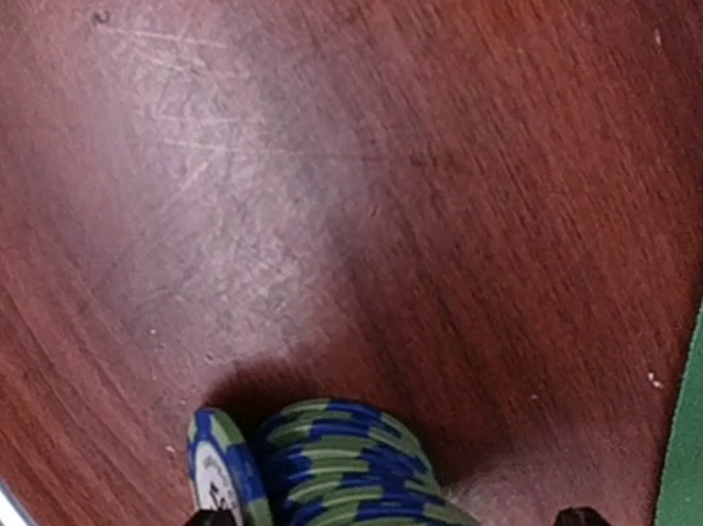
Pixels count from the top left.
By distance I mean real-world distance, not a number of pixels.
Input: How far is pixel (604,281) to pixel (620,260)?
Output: 0.5 centimeters
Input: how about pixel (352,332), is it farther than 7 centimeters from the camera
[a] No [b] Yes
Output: b
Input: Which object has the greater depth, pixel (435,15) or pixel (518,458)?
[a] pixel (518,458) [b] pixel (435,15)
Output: a
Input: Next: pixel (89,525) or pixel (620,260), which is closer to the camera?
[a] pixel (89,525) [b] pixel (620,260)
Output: b
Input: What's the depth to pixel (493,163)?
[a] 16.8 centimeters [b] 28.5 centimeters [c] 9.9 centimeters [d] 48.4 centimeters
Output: c
